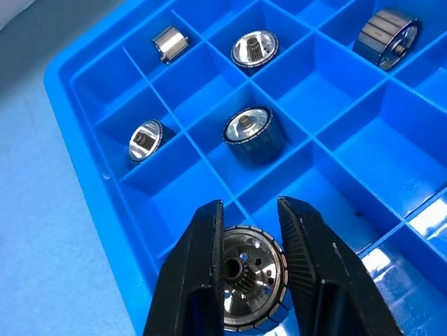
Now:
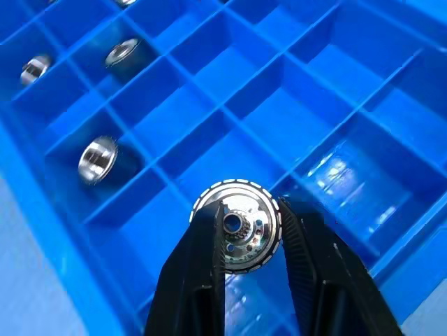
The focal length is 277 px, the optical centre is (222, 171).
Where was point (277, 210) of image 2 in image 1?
on the gripper
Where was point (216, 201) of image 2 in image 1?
on the gripper
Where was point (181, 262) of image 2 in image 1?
on the gripper
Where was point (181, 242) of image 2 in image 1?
on the gripper
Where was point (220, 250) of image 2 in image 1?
on the gripper
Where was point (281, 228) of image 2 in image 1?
on the gripper
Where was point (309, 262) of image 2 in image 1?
on the gripper
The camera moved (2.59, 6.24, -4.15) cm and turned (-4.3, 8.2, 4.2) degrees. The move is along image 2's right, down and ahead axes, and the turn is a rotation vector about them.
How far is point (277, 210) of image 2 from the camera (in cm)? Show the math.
In image 1: it moves with the camera, so can't triangulate
Depth ≈ 10.3 cm
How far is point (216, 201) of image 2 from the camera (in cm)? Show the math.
In image 1: it moves with the camera, so can't triangulate
Depth ≈ 9.9 cm
